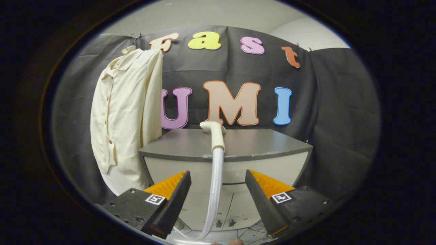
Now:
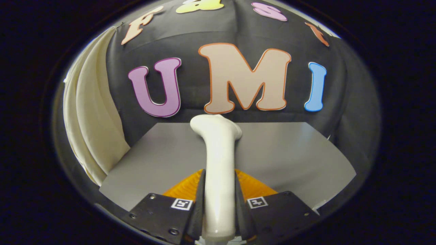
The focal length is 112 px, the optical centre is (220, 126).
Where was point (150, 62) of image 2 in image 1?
[169, 87]
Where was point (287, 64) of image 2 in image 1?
[257, 92]
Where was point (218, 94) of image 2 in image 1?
[213, 113]
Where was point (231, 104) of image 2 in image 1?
[221, 121]
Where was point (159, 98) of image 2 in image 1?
[172, 115]
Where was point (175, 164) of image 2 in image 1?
[195, 139]
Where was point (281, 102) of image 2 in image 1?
[254, 119]
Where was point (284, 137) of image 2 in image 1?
[252, 133]
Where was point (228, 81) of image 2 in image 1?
[219, 106]
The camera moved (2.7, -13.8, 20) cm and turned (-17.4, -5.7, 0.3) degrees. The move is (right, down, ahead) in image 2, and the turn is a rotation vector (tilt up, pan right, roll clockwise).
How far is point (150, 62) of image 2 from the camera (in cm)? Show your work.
Match in image 1: (169, 87)
Lens distortion: too large to triangulate
Depth ≈ 31.5 cm
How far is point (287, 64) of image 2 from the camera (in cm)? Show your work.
Match in image 1: (257, 92)
Lens distortion: too large to triangulate
Depth ≈ 32.0 cm
